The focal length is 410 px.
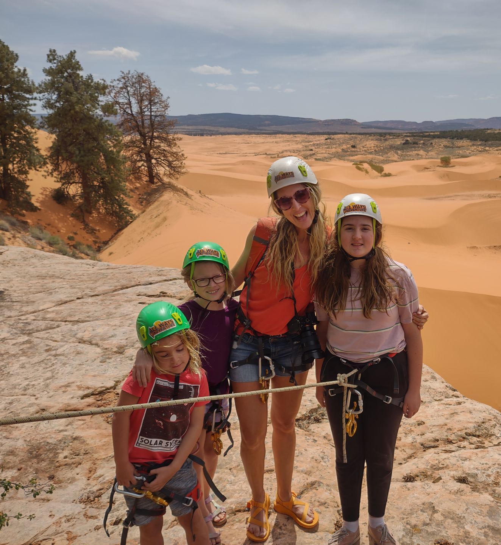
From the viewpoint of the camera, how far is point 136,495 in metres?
1.81

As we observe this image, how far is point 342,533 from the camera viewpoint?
2.26 m

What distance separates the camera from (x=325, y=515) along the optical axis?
8.25ft

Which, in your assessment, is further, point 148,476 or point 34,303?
point 34,303

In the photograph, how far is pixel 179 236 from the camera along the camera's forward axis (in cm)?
1166

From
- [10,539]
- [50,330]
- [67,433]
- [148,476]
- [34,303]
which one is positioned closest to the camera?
[148,476]

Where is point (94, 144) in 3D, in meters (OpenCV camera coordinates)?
(-5.37, -4.42, 14.05)

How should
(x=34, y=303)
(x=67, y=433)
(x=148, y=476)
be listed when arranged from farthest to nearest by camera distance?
(x=34, y=303), (x=67, y=433), (x=148, y=476)

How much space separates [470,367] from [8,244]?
441 inches

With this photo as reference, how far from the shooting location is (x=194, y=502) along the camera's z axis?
194 centimetres

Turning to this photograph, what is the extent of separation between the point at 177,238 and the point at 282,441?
956cm

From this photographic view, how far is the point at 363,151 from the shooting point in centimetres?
4716

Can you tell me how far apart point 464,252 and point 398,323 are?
12.3 m

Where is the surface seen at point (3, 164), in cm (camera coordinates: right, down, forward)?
(-783, -343, 1289)

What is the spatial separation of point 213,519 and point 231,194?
23393mm

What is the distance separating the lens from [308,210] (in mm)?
2271

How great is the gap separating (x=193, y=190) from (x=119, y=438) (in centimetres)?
1871

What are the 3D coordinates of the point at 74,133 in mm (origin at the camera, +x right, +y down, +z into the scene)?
(-6019, -4746, 13891)

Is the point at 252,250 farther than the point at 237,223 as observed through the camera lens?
No

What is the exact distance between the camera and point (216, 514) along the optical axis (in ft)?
8.10

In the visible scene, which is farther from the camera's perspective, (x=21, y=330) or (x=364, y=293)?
(x=21, y=330)

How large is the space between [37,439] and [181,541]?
1396mm

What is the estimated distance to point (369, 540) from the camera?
2.29 m
